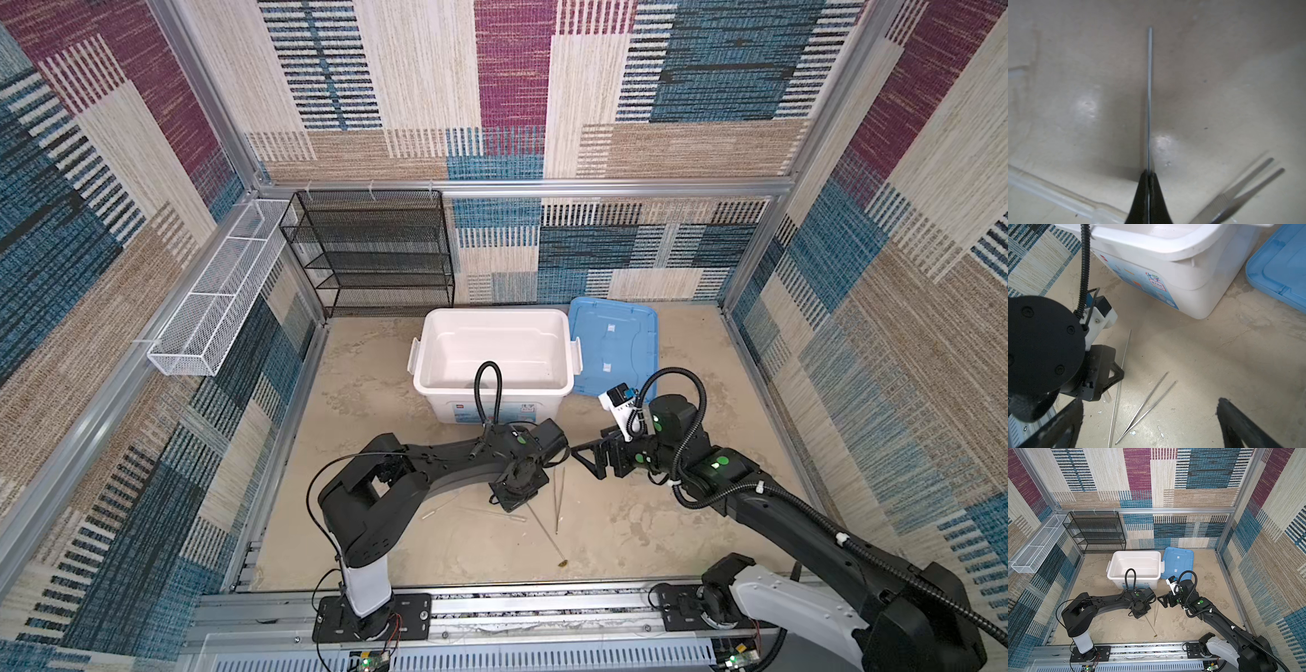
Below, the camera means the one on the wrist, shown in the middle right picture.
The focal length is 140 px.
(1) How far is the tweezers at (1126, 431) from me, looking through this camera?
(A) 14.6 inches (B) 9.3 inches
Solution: B
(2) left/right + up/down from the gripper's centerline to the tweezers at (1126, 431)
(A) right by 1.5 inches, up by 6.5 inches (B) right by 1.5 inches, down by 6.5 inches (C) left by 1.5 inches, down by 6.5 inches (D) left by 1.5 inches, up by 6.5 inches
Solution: C
